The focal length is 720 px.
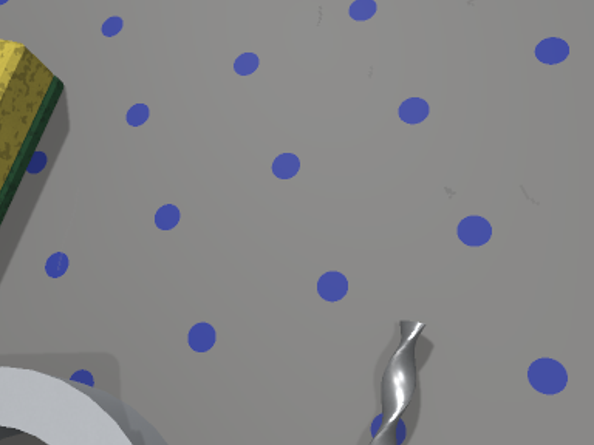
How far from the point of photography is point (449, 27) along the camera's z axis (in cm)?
20.8

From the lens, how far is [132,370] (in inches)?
7.67

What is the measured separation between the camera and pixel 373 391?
0.588 ft

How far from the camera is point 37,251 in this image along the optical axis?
0.215m

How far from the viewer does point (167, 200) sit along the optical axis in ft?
0.689

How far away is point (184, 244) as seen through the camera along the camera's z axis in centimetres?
20.4
